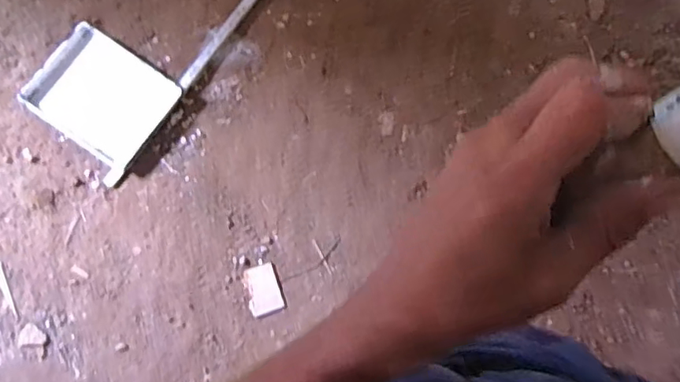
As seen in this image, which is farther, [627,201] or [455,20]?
[455,20]

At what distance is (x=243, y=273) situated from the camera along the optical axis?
5.117ft

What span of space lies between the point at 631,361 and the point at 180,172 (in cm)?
128.3

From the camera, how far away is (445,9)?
5.796 feet

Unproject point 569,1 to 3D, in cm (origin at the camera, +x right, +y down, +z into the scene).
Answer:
(70.2, -58.2, 180.8)

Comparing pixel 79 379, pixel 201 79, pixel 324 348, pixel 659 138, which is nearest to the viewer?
pixel 659 138

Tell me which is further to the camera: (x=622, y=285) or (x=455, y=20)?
(x=455, y=20)

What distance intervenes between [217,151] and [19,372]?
0.757 metres

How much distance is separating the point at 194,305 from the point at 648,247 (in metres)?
1.218

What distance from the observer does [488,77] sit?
1.748 meters

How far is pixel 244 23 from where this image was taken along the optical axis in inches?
67.24

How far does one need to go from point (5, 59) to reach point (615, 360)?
1.893 m

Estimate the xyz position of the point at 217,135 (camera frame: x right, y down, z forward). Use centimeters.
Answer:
(-34.1, -15.5, 163.7)

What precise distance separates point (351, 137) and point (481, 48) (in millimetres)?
498

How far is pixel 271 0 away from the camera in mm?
1718

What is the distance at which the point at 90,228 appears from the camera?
5.240 ft

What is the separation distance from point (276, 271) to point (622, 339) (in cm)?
90.8

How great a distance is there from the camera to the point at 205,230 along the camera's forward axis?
62.35 inches

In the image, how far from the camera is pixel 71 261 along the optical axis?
1.588 meters

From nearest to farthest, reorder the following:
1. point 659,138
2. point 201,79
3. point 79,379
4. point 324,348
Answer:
point 659,138 → point 324,348 → point 79,379 → point 201,79

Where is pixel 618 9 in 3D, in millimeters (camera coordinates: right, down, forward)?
(847, -554, 1798)

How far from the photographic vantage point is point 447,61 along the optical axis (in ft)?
5.673
